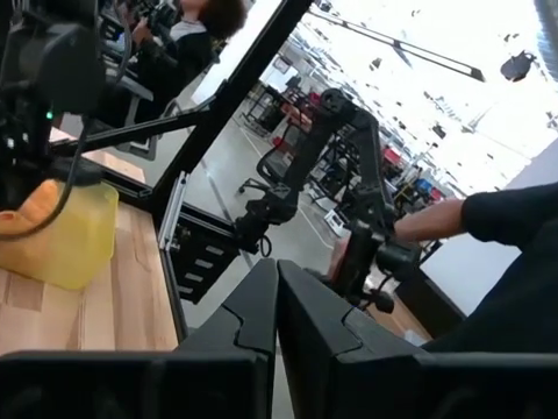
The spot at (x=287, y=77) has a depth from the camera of 4.87 m.
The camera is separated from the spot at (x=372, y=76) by 4.51 m.
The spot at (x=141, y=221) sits 0.69 m from the camera.
